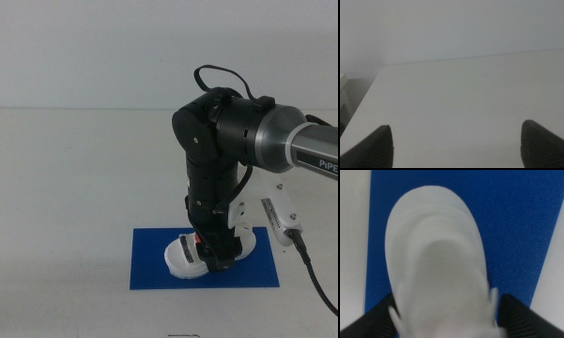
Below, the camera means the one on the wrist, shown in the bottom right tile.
Up or down from the gripper's aim in the wrist cam: how far to the shoe located at (436, 263), in millimetres? Roughly is fine.
Answer:
up 22 mm
i need the depth for the shoe located at (436, 263)
I need it in millimetres. Roughly is fine.
Answer:
123 mm
how far sideways is the shoe located at (436, 263) from the tool tip
I need it in millimetres. Roughly is fine.
Answer:
left 7 mm
